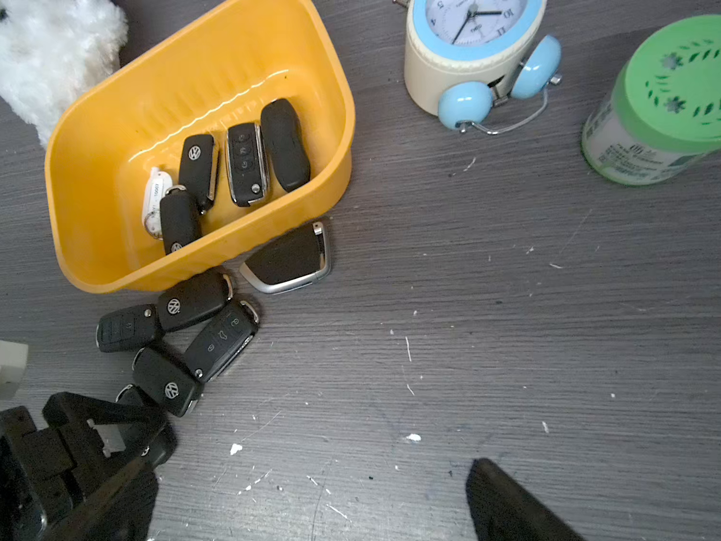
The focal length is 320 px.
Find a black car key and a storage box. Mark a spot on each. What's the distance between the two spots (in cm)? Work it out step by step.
Black car key: at (230, 330), depth: about 25.6 cm
Storage box: at (253, 54), depth: about 27.2 cm
Offset in the image plane: about 21.6 cm
Depth offset = 27.2 - 25.6 = 1.6 cm
Distance = sqrt(offset in the image plane^2 + depth offset^2) = sqrt(21.6^2 + 1.6^2) = 21.7 cm
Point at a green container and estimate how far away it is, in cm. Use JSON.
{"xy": [703, 85], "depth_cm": 16.2}
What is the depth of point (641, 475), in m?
0.19
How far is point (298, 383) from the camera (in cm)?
25.2
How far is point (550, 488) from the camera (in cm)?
19.7
